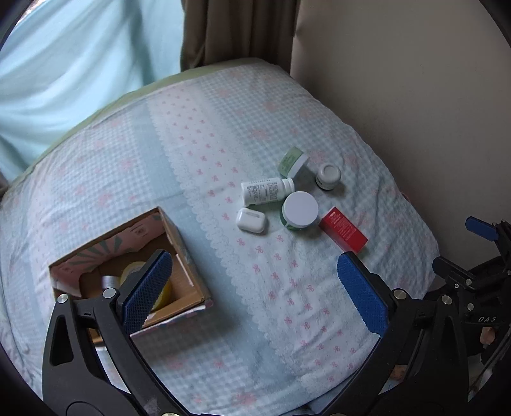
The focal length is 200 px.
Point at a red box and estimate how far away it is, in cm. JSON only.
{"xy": [339, 228], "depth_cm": 36.2}
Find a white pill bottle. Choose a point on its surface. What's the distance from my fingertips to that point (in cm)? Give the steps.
Where the fingertips would meet: at (255, 247), depth ≈ 13.1 cm
White pill bottle: at (263, 191), depth ≈ 38.1 cm
Ahead = object depth - fingertip depth = 38.1 - 13.1 = 25.0 cm
Right of the fingertips ≈ 1.6 cm
Down from the fingertips ≈ -4.3 cm
Straight-line distance = sqrt(ahead^2 + right^2 + down^2) = sqrt(25.0^2 + 1.6^2 + (-4.3)^2) = 25.4 cm
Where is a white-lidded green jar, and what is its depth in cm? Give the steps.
Position in the image: (299, 212)
Opposite edges: (290, 194), (306, 226)
Size in pixels = sqrt((306 - 290)^2 + (226 - 194)^2) = 36 px
Physical size ≈ 6.9 cm
Depth = focal length * physical size / size in pixels = 200 * 6.9 / 36 = 38.3 cm
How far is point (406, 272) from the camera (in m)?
0.353
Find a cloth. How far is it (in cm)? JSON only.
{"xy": [220, 29], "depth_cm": 53.3}
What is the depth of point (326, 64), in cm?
62.9
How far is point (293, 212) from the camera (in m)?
0.361
